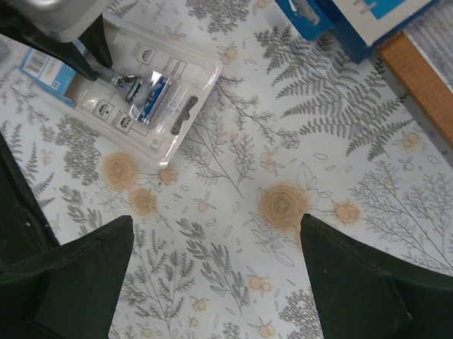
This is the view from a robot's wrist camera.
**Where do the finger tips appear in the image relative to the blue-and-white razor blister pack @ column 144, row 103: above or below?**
Below

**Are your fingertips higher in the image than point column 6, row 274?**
Yes

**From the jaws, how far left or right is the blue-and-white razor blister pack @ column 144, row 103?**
Left by 6.3 cm

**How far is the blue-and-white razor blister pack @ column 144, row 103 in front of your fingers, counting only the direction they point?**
~13.5 cm

